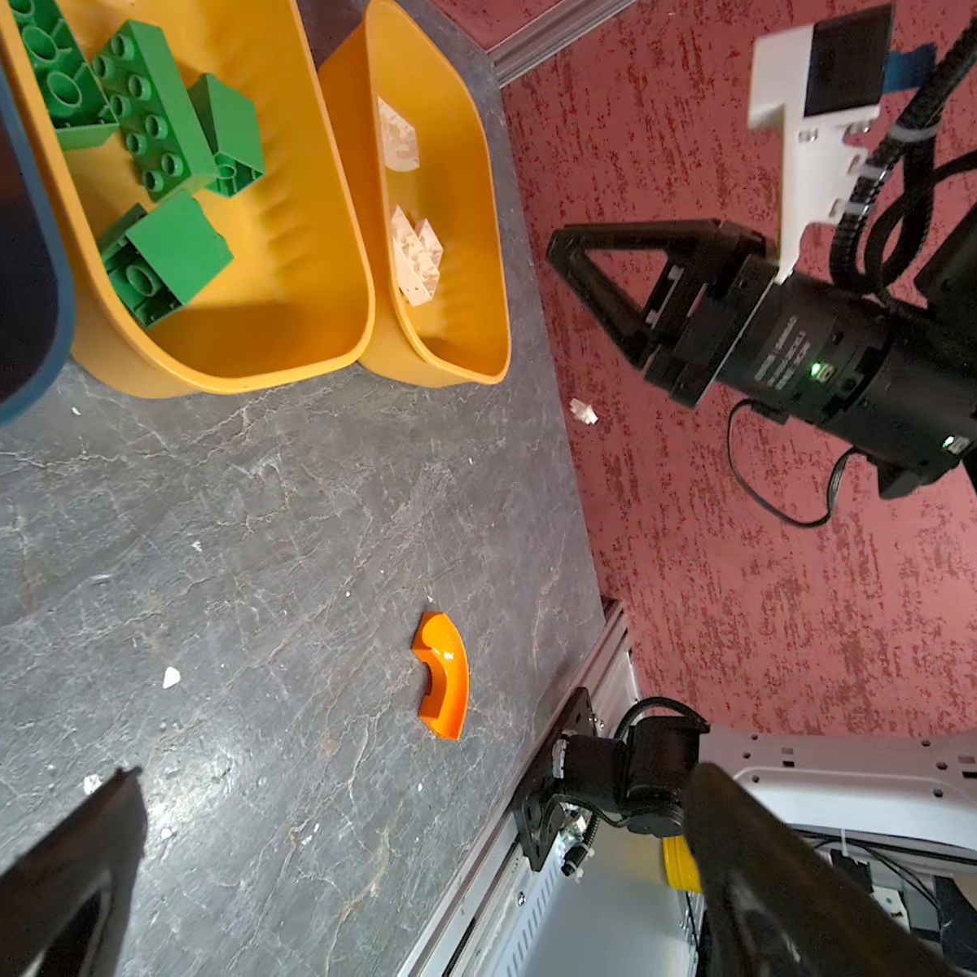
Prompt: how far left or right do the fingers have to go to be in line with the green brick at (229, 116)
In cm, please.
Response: 9.8 cm left

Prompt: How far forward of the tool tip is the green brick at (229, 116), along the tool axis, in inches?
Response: approx. 10.9 in

